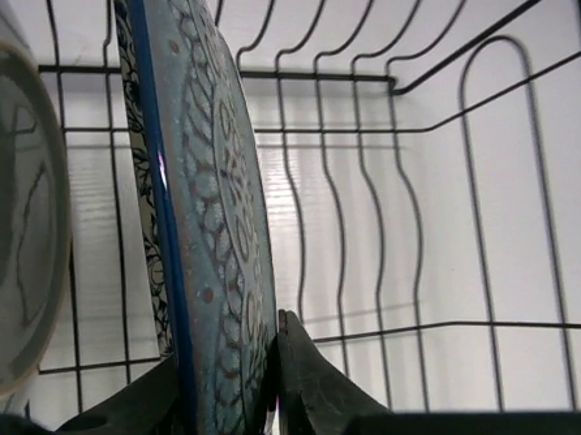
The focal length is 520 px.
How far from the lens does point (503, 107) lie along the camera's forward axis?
1.362ft

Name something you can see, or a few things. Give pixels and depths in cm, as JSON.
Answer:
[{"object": "blue-patterned plate", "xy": [203, 202], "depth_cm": 8.4}]

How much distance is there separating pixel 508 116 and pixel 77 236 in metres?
0.331

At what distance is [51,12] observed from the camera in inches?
12.07

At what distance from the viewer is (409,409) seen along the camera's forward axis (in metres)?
0.349

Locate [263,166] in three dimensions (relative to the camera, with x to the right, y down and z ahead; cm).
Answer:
(-1.8, -3.3, 33.8)

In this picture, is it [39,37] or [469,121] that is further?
[469,121]

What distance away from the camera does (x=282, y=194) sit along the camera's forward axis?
0.339 meters

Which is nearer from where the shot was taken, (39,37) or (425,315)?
(39,37)

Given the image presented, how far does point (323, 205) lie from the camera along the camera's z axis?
13.71 inches

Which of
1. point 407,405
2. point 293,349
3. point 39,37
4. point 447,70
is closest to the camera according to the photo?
point 293,349

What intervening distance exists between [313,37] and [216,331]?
1.043 feet

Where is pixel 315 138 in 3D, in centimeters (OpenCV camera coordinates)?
(1.7, -5.3, 35.4)

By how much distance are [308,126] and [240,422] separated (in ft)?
0.932

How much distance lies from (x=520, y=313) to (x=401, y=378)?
113 mm

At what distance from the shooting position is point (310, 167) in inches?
13.75

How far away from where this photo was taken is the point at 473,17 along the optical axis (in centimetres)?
41.7

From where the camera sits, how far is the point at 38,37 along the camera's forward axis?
302 millimetres
